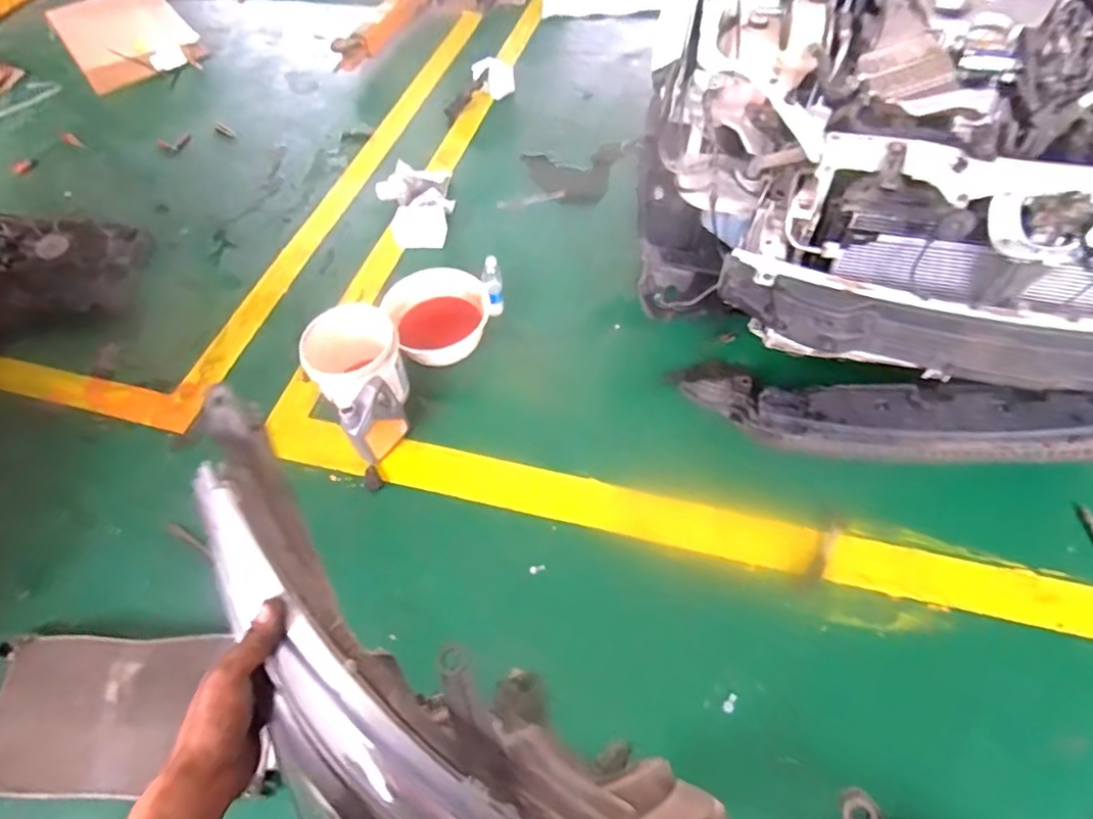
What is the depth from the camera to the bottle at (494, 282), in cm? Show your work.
Edge pixels: (488, 254), (497, 316)
True span across the view ≈ 20.0 cm
Apparent span = √((497 − 488)² + (316 − 254)²) = 63 px
Focal length ≈ 600 px
Depth = focal length × true span / apparent span = 600 × 20.0 / 63 = 190.5 cm
